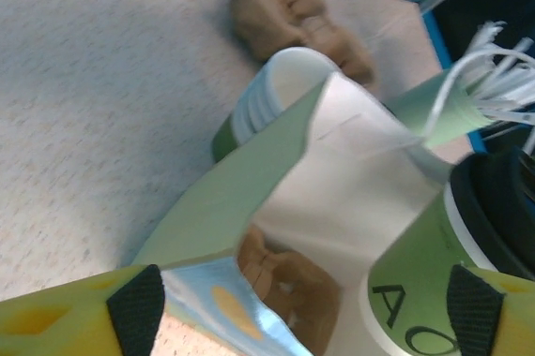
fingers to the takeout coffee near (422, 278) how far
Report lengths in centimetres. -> 11.1
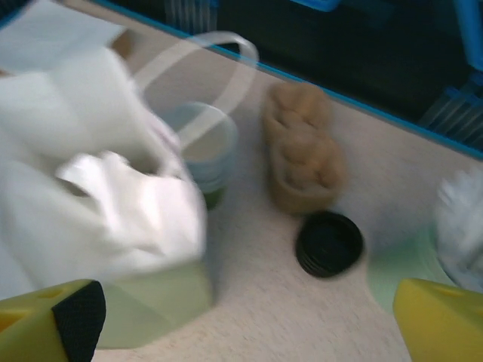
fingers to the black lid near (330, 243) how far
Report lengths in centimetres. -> 35.6
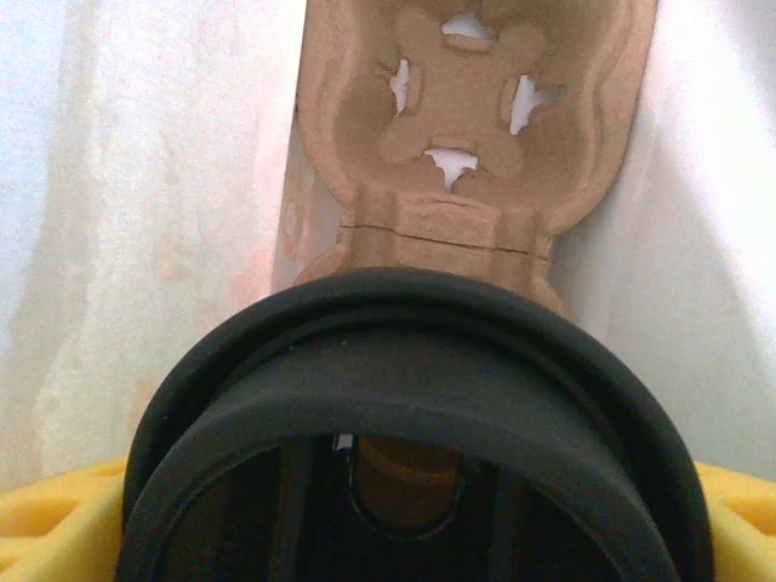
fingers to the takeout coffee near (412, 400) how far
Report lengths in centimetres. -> 4.9
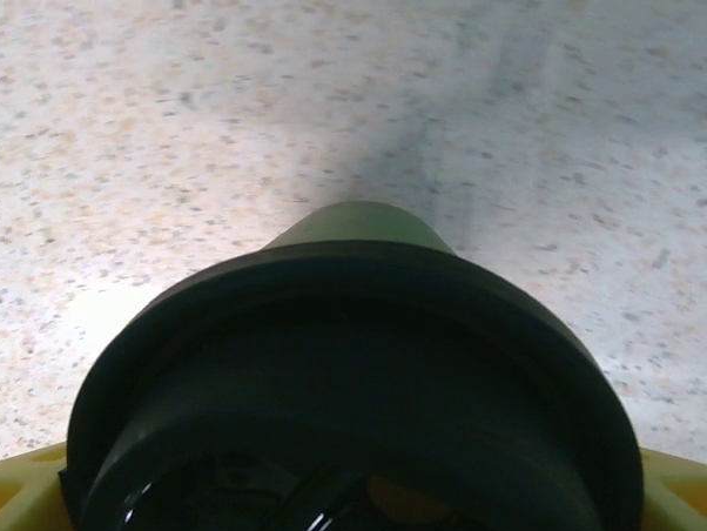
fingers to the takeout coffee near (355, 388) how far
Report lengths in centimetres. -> 4.4
